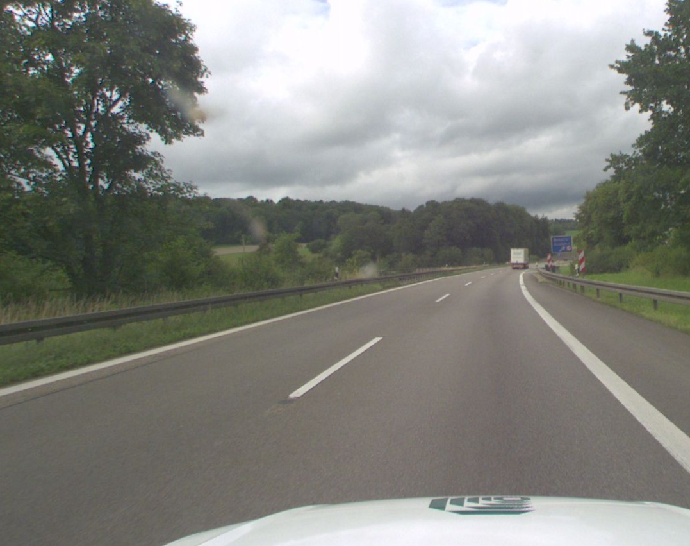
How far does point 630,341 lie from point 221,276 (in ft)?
82.4

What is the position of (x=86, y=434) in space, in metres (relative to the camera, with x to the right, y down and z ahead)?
(-2.27, 1.47, 6.38)

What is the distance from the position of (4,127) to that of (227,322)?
7.94m

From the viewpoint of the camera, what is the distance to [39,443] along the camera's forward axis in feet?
20.1

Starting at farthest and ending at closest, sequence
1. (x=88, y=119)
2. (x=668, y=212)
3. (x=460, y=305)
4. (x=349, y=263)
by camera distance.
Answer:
(x=349, y=263), (x=668, y=212), (x=460, y=305), (x=88, y=119)

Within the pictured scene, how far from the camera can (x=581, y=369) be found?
27.0 ft

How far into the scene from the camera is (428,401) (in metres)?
6.85

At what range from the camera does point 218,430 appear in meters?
6.02

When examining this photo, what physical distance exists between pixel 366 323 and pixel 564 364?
781 cm

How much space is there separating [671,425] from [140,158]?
1881 cm

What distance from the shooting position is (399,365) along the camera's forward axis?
9.31m

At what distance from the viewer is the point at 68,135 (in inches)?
828

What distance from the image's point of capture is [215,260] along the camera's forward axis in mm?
31452

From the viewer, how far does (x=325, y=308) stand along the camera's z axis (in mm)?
22402

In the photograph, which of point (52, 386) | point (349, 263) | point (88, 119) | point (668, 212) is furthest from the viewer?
point (349, 263)

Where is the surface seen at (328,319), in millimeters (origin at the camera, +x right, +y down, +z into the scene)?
(-289, 1268, 17861)

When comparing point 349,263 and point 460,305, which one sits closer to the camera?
point 460,305

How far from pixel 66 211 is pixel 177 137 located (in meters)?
8.01

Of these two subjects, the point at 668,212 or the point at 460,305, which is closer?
the point at 460,305

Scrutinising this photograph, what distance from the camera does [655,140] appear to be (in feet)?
90.8

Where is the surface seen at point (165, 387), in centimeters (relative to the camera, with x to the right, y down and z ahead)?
(-211, 140, 841)

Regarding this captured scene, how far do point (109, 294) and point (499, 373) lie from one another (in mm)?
14657

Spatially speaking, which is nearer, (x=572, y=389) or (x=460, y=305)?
(x=572, y=389)
